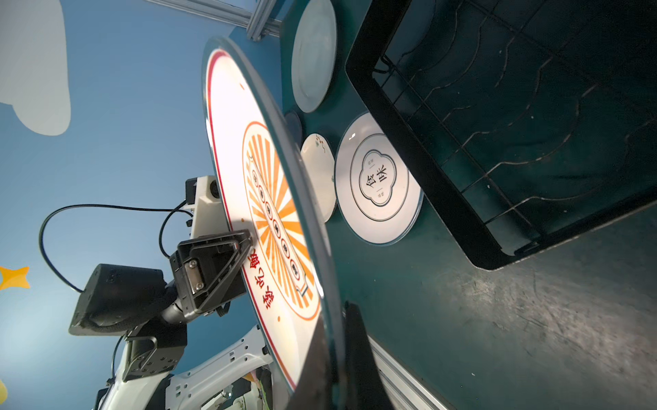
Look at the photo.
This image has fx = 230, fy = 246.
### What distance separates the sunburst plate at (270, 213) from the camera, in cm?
approx. 15.1 cm

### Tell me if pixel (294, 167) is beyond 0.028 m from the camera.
yep

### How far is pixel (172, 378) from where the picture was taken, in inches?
approx. 16.8 in

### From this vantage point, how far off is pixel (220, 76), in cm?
approx. 14.0 cm

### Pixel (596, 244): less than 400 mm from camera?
yep

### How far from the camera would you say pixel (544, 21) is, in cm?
approx. 19.4 cm

